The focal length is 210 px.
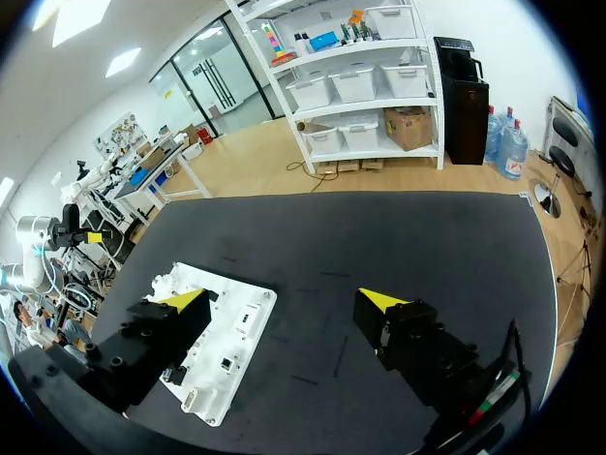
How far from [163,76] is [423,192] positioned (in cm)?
413.2

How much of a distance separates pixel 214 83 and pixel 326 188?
2.698 m

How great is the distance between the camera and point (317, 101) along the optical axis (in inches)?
46.96

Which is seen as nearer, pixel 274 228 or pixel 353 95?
pixel 274 228

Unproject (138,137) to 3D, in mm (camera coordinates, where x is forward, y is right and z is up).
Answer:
(1570, -1815, 995)

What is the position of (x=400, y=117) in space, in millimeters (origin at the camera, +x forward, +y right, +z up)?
(1058, 628, 688)

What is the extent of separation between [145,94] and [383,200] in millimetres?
4184

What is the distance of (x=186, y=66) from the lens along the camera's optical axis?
2.137 meters

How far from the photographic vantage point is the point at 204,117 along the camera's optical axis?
9.427ft

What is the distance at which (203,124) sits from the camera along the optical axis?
9.919 ft

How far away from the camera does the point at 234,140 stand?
2.940m

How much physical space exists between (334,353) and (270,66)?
1507mm

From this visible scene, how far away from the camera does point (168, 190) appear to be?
2623 millimetres

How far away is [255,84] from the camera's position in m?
2.467

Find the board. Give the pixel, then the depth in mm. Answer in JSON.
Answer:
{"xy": [235, 334], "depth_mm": 273}

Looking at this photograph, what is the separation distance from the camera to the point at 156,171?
1.363m

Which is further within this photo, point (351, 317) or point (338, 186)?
point (338, 186)

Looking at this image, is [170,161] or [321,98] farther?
[170,161]
